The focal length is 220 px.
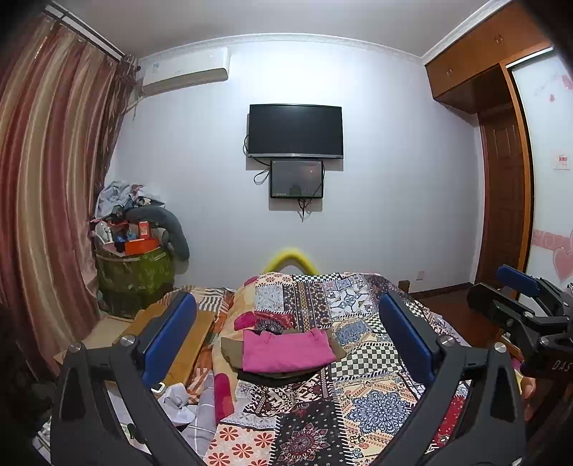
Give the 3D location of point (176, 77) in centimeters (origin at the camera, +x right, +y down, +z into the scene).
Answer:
(-96.1, -132.6, 137.7)

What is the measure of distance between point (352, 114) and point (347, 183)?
60.0 cm

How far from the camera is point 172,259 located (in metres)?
1.674

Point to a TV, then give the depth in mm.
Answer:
(295, 131), 1558 mm

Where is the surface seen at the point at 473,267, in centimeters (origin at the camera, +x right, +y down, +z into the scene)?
(216.1, 42.1, 187.9)

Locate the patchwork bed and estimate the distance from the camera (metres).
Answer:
[358, 405], 0.326 metres

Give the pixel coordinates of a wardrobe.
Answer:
(501, 179)

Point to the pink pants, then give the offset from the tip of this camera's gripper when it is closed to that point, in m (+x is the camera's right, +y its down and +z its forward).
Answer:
(287, 350), offset (-0.003, 0.306, 0.440)

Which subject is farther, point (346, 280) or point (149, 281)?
point (149, 281)

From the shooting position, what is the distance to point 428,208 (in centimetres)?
175.8

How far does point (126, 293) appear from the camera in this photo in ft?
4.206

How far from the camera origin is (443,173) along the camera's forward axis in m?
1.709

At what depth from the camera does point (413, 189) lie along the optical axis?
172.4cm

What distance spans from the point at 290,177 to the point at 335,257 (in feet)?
2.438

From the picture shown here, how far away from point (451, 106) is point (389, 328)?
2.651 meters

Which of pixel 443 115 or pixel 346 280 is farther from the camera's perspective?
pixel 443 115

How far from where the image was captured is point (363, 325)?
658 mm

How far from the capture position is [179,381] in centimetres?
46.2

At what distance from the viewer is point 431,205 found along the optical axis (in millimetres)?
1754

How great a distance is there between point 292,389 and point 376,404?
23.1 centimetres

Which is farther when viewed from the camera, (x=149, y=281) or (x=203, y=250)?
(x=203, y=250)
